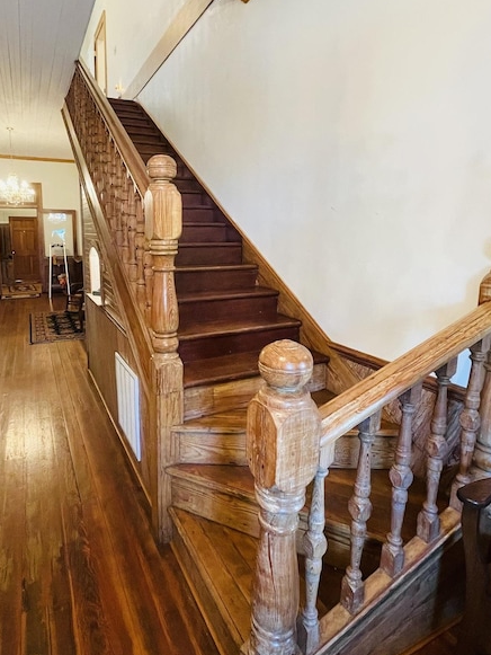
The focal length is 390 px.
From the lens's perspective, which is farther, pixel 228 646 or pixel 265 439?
pixel 228 646

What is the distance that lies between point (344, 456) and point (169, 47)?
3.94 m

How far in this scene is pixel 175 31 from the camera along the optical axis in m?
3.46

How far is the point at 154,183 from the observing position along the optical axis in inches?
58.5

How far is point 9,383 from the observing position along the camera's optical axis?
142 inches

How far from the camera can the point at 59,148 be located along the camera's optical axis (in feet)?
24.0

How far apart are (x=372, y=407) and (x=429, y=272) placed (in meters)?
0.83

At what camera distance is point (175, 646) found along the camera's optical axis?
147 cm

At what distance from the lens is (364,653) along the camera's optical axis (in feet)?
4.49

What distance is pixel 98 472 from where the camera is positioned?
7.76ft

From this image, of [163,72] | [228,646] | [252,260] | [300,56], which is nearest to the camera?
[228,646]

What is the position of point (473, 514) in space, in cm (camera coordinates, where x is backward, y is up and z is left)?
(-119, -50, -61)

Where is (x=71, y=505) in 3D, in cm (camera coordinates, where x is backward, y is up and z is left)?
(-209, -91, 91)

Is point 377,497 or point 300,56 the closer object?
point 377,497

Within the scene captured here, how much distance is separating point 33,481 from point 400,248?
229 centimetres

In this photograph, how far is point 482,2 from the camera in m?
1.28

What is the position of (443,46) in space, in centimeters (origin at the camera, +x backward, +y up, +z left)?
(-141, 104, -72)

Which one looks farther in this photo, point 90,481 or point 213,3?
point 213,3

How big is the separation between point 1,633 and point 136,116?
4471mm

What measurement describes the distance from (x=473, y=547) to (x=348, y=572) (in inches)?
13.8

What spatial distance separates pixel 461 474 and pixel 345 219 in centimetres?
116

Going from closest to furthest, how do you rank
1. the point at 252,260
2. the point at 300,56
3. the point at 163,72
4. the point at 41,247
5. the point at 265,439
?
the point at 265,439 < the point at 300,56 < the point at 252,260 < the point at 163,72 < the point at 41,247

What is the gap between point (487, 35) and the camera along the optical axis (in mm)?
1292
